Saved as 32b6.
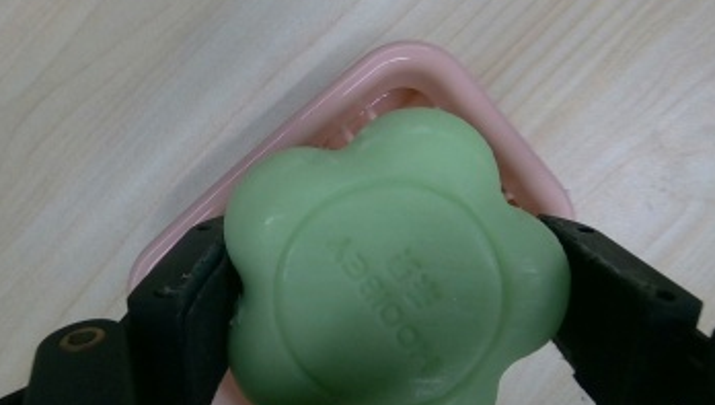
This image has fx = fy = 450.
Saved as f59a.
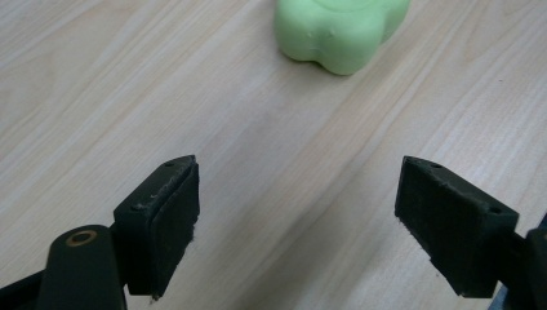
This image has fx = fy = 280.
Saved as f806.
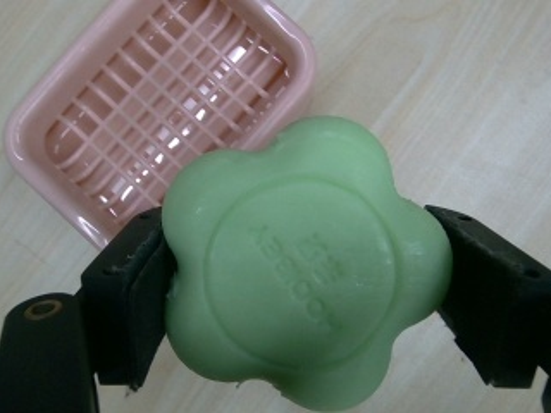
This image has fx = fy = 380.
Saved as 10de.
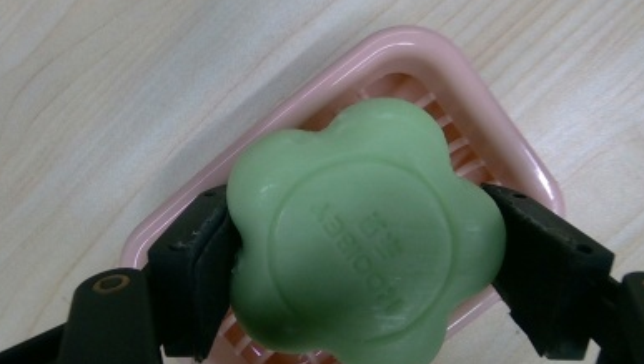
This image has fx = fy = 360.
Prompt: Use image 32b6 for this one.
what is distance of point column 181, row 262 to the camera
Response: 75 mm

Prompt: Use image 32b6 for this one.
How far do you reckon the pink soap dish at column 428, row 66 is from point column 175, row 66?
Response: 89 mm

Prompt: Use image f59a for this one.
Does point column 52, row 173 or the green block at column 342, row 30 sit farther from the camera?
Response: point column 52, row 173

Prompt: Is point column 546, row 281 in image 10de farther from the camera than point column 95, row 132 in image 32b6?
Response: no

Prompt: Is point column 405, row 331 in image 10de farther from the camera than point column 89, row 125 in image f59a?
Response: no

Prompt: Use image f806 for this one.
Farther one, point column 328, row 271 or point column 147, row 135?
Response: point column 147, row 135

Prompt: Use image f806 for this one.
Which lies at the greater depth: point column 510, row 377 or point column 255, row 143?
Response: point column 255, row 143

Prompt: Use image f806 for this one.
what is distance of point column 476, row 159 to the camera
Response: 183 mm

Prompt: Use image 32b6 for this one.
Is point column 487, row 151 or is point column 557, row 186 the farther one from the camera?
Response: point column 557, row 186

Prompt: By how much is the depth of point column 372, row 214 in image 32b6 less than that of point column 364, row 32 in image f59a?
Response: 45 mm

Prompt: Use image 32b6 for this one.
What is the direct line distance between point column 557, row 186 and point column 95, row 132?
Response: 155 mm

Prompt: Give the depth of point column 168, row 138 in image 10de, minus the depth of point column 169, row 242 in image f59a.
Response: 62 mm

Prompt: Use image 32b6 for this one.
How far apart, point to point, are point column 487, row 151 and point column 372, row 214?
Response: 25 mm

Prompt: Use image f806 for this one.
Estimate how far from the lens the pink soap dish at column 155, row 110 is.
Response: 171 mm

